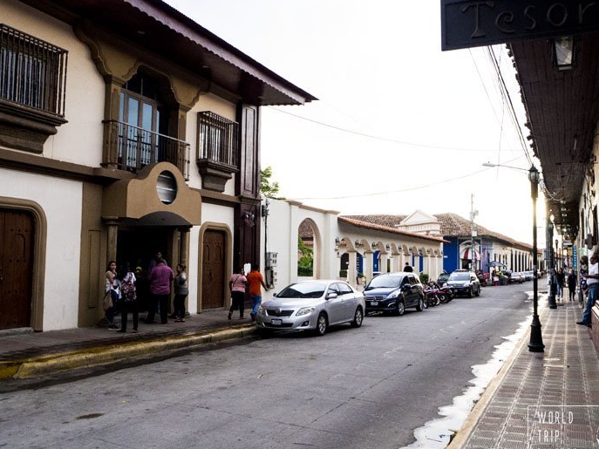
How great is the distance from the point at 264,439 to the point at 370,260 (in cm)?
2719

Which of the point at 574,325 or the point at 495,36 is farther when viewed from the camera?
the point at 574,325

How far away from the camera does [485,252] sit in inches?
2490

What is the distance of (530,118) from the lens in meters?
11.5

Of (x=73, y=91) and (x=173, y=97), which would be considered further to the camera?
(x=173, y=97)

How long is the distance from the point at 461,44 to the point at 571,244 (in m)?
42.7

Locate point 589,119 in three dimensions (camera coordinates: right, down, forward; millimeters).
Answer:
(6097, -2215, 11621)

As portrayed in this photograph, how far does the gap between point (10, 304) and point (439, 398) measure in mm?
9187

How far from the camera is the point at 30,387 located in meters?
8.37

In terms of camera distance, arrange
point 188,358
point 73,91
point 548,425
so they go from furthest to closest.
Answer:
point 73,91 > point 188,358 > point 548,425

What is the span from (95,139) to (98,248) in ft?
8.89

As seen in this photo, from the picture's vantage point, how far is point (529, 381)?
8336 mm

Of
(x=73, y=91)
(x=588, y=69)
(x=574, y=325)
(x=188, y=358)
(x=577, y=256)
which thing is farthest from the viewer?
(x=577, y=256)

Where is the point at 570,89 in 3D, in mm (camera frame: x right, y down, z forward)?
(4769, -2377, 9742)

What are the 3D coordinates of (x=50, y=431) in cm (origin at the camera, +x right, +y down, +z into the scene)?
(-264, 220, 605)

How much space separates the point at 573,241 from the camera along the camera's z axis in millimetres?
43308

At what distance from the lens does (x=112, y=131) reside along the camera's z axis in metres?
14.2

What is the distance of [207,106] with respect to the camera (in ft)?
59.9

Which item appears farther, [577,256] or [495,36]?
[577,256]

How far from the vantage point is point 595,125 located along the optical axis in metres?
12.2

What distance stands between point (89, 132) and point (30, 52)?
229cm

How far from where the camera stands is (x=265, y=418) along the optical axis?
6.58 metres

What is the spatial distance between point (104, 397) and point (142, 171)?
7.95m
